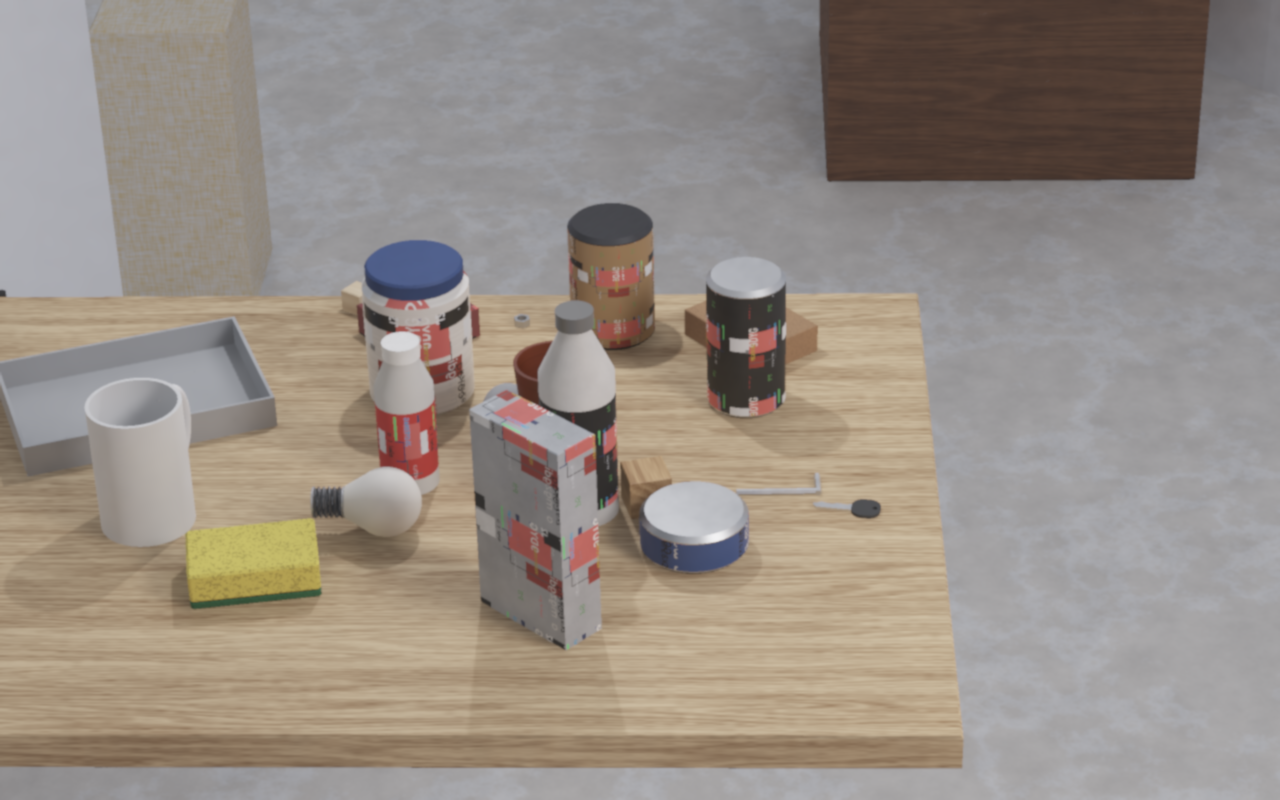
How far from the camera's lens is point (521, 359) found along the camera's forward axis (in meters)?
2.382

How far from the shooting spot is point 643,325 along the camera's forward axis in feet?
8.426

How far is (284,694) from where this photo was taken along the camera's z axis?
216.3cm

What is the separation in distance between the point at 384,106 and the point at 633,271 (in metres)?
2.678

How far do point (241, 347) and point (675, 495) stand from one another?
1.519 ft

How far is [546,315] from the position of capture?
2.627 metres

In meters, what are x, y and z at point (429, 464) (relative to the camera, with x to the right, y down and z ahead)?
(-0.169, 0.052, 2.376)

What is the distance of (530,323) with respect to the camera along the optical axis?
8.582ft

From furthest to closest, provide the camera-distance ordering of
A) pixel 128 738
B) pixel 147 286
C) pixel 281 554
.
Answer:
pixel 147 286
pixel 281 554
pixel 128 738

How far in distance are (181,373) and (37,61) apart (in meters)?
1.054

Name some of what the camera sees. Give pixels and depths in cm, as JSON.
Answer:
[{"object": "cube", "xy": [642, 481], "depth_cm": 233.2}, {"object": "can", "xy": [614, 271], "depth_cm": 252.7}]

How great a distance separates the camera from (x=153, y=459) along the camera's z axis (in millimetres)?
2292

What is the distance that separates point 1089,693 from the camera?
3.681 meters

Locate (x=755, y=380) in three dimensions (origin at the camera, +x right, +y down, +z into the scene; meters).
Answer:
(0.096, -0.016, 2.449)

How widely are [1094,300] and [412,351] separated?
7.740ft

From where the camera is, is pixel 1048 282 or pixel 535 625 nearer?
pixel 535 625

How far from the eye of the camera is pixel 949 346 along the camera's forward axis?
4.408 m
